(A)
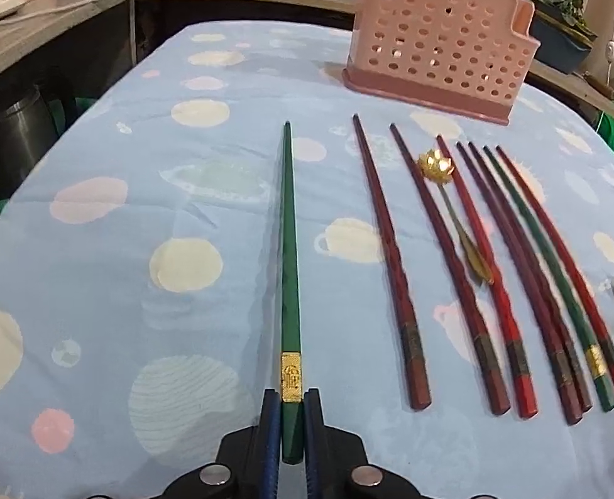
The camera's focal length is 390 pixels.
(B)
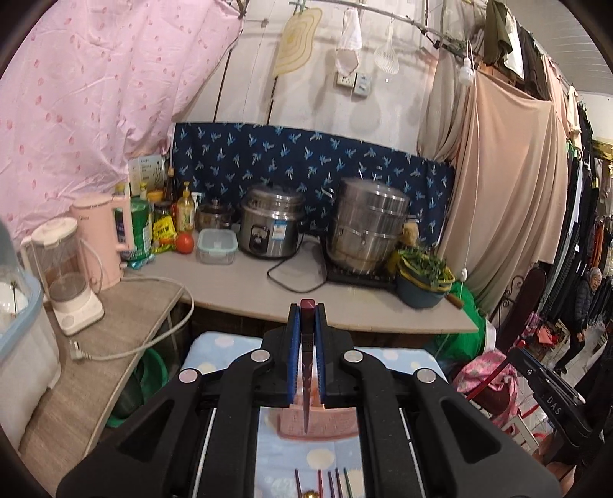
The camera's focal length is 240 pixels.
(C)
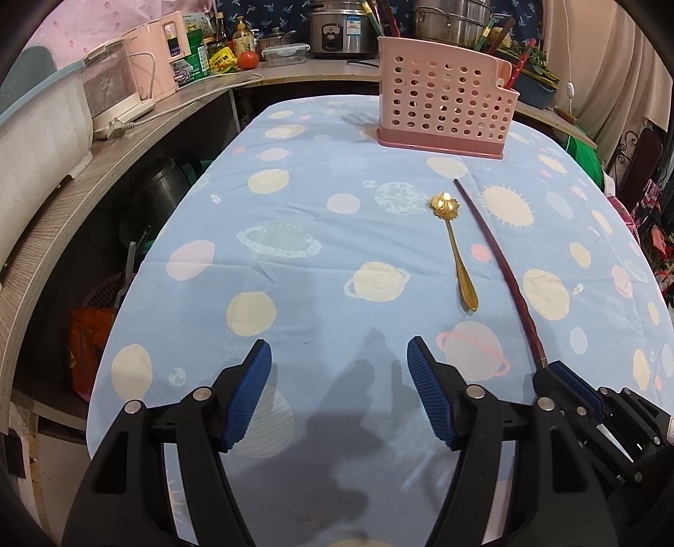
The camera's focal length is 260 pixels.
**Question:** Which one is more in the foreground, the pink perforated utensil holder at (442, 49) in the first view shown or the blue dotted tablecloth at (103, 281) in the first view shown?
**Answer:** the blue dotted tablecloth

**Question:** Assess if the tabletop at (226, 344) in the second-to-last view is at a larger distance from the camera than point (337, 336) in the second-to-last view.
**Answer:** yes

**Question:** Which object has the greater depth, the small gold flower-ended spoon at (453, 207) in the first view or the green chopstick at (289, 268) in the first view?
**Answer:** the small gold flower-ended spoon

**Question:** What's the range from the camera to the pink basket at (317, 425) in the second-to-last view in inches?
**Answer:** roughly 12.3 inches

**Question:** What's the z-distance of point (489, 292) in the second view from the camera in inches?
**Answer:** roughly 43.2 inches

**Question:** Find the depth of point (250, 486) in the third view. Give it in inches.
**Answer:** roughly 3.9 inches

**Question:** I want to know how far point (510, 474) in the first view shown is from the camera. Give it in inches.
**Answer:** roughly 5.0 inches

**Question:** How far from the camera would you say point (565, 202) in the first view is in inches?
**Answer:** roughly 11.2 inches

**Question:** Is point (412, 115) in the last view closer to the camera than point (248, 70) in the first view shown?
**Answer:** yes

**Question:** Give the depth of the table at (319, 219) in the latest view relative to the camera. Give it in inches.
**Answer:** roughly 8.5 inches

